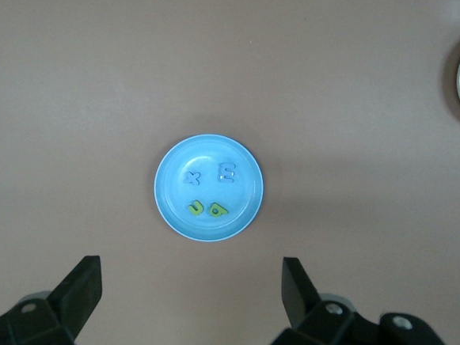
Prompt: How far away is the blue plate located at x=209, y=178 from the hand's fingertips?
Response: 41.9 cm

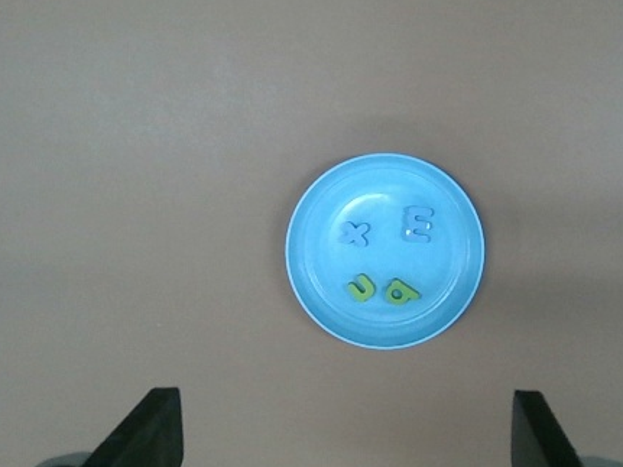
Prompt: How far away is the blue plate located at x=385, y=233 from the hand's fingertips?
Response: 42.0 cm

